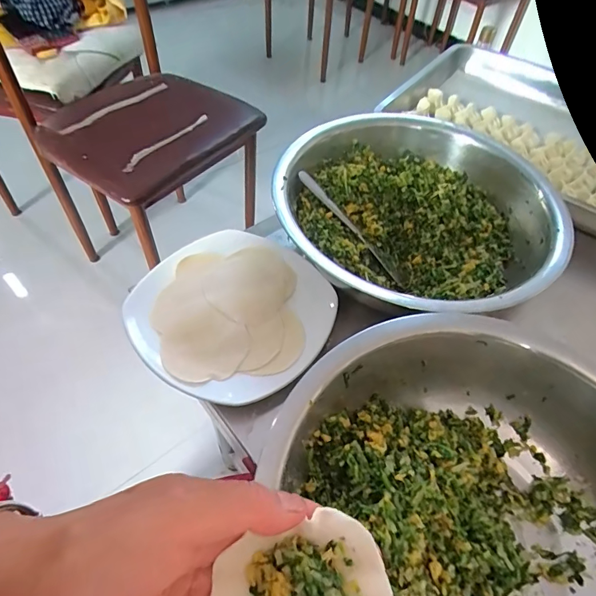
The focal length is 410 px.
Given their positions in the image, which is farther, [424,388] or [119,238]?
[119,238]

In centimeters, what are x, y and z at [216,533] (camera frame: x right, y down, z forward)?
(-3.2, 9.2, 15.9)

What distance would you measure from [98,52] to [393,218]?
0.88m

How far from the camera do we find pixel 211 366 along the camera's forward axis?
352 millimetres

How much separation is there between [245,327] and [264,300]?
0.04 m

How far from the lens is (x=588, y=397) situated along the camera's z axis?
0.30 metres

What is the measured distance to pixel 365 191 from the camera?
1.482 feet

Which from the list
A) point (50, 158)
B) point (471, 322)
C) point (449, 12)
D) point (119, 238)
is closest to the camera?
point (471, 322)

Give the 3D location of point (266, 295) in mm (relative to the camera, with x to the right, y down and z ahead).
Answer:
(-30, -2, 390)

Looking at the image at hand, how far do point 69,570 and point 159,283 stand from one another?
11.17 inches

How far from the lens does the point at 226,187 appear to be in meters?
1.38

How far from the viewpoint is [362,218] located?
0.45 m

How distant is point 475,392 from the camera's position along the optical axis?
341 millimetres

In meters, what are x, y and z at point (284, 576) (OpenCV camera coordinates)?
(-0.006, 0.122, 0.179)

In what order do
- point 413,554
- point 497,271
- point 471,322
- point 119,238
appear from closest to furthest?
point 413,554 → point 471,322 → point 497,271 → point 119,238

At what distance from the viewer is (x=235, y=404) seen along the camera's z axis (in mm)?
331

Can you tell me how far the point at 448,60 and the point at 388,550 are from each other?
2.546 feet

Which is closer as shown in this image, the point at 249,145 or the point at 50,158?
the point at 50,158

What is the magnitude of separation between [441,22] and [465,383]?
2.57 meters

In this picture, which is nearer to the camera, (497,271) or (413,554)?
(413,554)

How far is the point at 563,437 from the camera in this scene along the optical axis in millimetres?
316

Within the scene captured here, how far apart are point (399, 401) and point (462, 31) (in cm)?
259.4

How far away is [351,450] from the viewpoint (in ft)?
0.92
